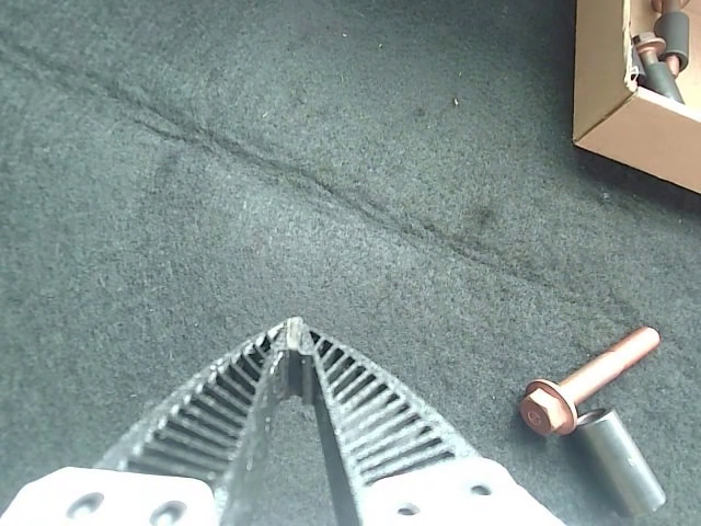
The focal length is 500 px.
hey which is further back, the surface at <214, 163> or the surface at <551, 65>
Answer in a sentence. Between the surface at <551, 65> and the surface at <214, 163>, the one that lies farther from the camera is the surface at <551, 65>.
More than 500 millimetres between the camera and the surface at <454, 208>? Reply YES or NO. NO
Measure the straight-line distance from the surface at <211, 78> to the surface at <551, 65>. (Unit: mm) Reply in plain English. Straight-line distance, the surface at <211, 78> to the surface at <551, 65>: 168 millimetres.
What is the distance between the camera and the surface at <290, 89>, in mm? Answer in a sentence. In camera coordinates, the surface at <290, 89> has a depth of 205 millimetres.
Camera distance of the surface at <211, 78>, in mm? Answer in a sentence. Relative to the camera, the surface at <211, 78> sits at a depth of 197 millimetres.
What's the depth to the surface at <472, 133>, in mm? Answer in a sentence. The surface at <472, 133> sits 220 millimetres from the camera.
How far is it from the surface at <214, 163> over to the surface at <454, 208>, in mm? Answer in a sentence. The 3D distance between the surface at <214, 163> and the surface at <454, 208> comes to 96 millimetres.
